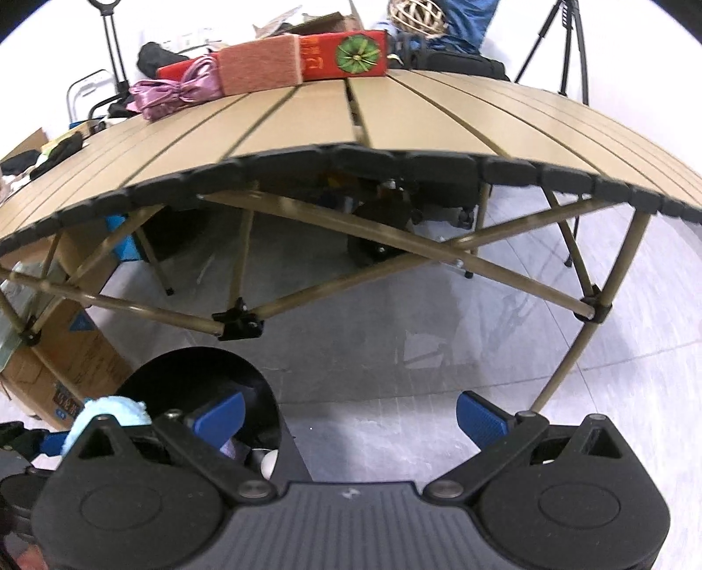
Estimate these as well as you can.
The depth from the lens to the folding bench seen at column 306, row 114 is 17.3 cm.
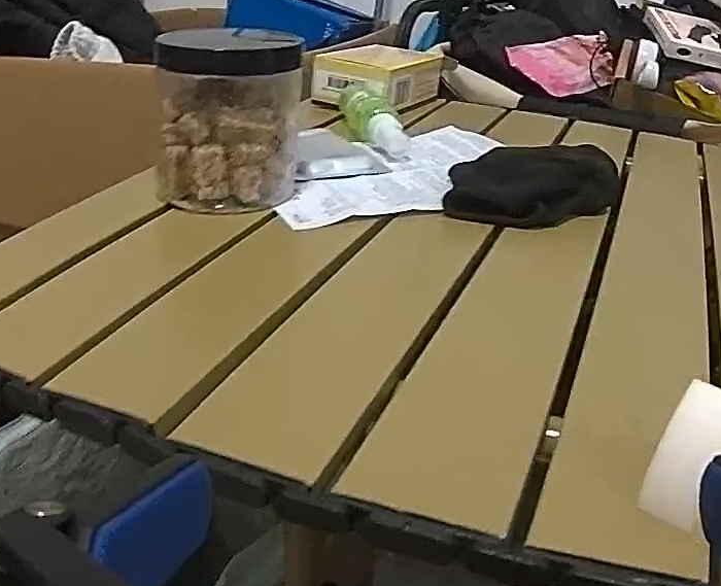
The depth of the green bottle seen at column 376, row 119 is 53.5 cm.
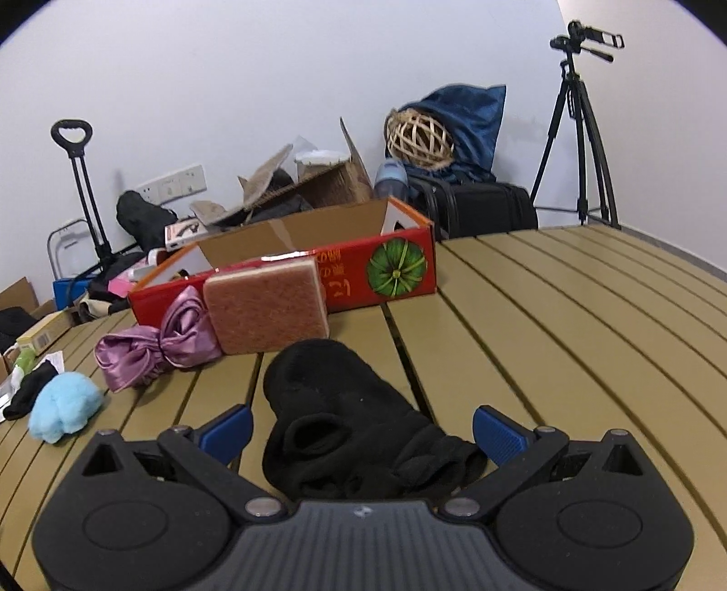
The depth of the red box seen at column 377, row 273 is 31.9 cm.
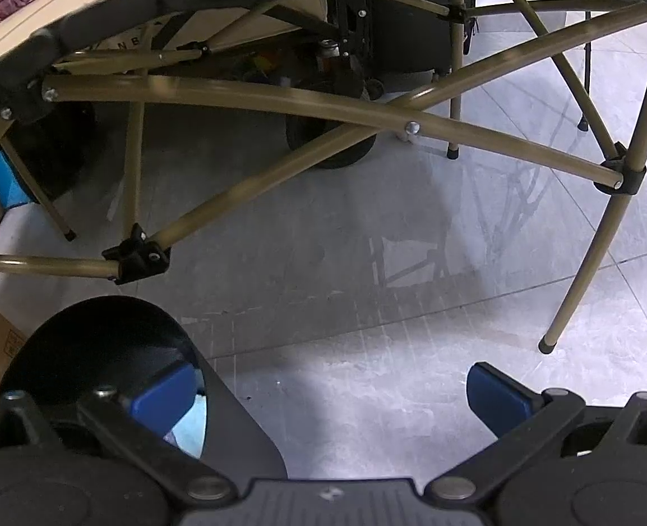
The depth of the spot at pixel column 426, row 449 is 45.9 cm.
